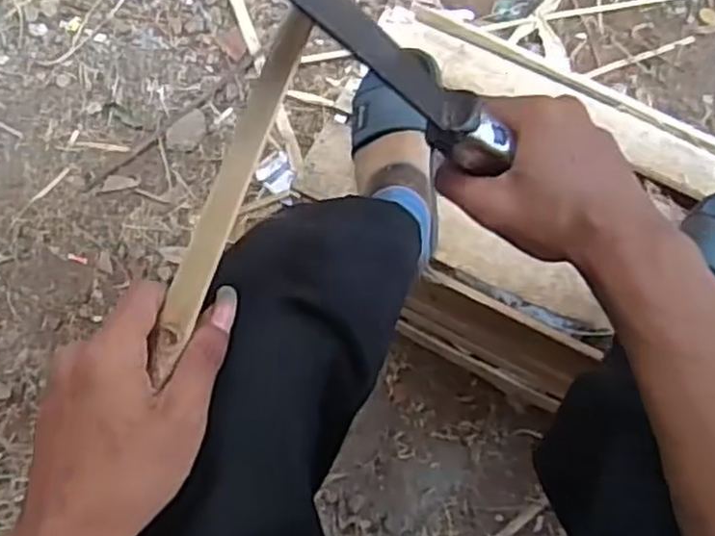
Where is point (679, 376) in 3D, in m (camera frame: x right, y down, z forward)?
(0.140, 0.045, 0.341)

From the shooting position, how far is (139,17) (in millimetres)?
1419

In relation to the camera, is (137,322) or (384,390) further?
(384,390)

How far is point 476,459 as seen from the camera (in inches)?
49.39

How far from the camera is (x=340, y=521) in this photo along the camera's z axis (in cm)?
121.8

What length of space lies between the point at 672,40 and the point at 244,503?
1.365 metres

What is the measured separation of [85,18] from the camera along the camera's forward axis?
1.427 m

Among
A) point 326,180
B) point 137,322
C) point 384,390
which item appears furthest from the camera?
point 384,390

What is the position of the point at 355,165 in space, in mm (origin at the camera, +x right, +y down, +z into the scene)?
(-3, -121, 864)

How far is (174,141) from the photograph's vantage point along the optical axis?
4.446 ft

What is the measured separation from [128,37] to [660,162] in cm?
101.0

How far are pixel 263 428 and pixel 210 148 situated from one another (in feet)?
3.399

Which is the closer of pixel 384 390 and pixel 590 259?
pixel 590 259

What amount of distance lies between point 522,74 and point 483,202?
61.6 cm

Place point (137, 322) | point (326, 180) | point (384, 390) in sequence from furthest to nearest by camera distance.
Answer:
point (384, 390)
point (326, 180)
point (137, 322)

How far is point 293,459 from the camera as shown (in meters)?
0.392

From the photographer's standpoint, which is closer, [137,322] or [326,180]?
[137,322]

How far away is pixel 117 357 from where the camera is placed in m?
0.335

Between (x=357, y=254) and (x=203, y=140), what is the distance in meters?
0.866

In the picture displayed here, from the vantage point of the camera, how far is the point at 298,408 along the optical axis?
15.66 inches

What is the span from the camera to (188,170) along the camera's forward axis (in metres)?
1.345

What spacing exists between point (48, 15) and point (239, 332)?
1.296m

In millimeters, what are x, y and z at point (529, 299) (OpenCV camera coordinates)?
(194, 32, 868)
